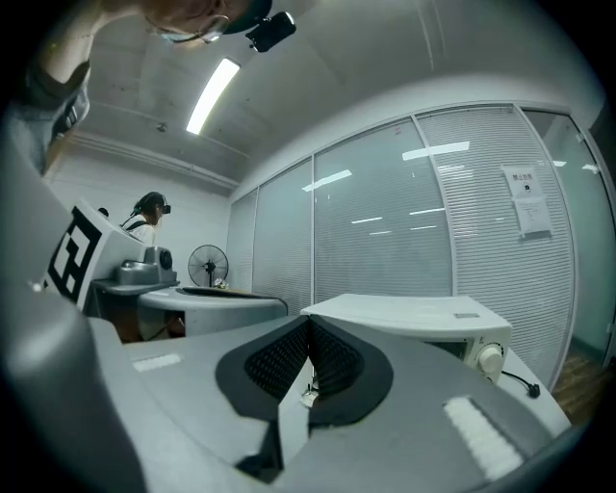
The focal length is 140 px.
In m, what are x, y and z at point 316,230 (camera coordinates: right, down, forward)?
(0.055, -0.131, 1.354)

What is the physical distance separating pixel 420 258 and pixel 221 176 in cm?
328.8

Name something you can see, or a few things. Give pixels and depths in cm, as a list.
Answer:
- oven (405, 312): 26.4 cm

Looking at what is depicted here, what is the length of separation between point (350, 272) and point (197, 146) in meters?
3.45

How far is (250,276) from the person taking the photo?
1987mm

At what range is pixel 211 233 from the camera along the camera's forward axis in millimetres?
2535

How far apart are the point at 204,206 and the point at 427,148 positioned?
11.279 feet

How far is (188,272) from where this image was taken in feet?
6.93

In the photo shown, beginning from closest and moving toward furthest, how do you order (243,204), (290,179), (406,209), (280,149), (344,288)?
(406,209) → (344,288) → (290,179) → (280,149) → (243,204)

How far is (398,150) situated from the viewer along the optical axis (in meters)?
0.92

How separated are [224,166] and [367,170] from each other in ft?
9.55

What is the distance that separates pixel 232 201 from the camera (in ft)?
9.10

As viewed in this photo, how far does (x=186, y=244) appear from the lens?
2.16 m

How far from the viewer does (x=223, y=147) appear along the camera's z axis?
221.9 cm

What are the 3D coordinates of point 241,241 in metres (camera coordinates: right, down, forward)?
(-1.158, -0.056, 2.300)

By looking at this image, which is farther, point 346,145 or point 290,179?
point 290,179

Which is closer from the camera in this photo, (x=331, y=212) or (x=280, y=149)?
(x=331, y=212)

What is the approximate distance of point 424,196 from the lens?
2.620 feet
